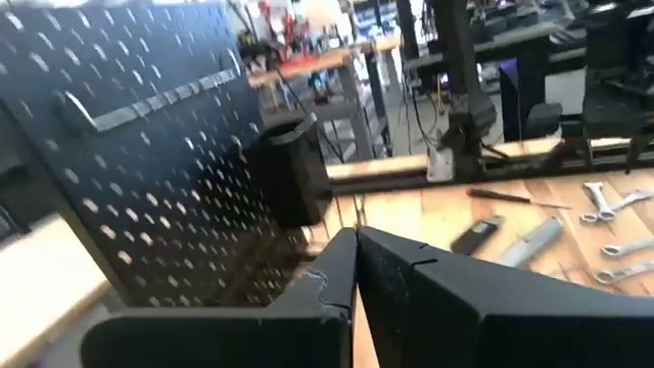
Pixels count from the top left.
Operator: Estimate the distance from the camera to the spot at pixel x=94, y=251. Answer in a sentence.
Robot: Looking through the camera, the spot at pixel x=94, y=251 is about 25.5 cm away.
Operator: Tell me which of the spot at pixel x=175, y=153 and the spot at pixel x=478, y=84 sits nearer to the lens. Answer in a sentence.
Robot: Of the spot at pixel x=175, y=153 and the spot at pixel x=478, y=84, the one in front from the camera's view is the spot at pixel x=175, y=153.
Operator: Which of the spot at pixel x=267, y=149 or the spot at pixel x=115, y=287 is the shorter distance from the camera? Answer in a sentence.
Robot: In this photo, of the spot at pixel x=267, y=149 and the spot at pixel x=115, y=287, the one closer to the camera is the spot at pixel x=115, y=287.
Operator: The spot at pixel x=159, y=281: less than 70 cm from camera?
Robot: yes
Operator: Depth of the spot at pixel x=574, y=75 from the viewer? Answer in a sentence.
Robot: From the viewpoint of this photo, the spot at pixel x=574, y=75 is 104.2 cm away.
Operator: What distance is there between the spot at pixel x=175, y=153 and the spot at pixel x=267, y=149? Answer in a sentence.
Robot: The vector from the spot at pixel x=175, y=153 to the spot at pixel x=267, y=149 has a length of 10.8 cm.
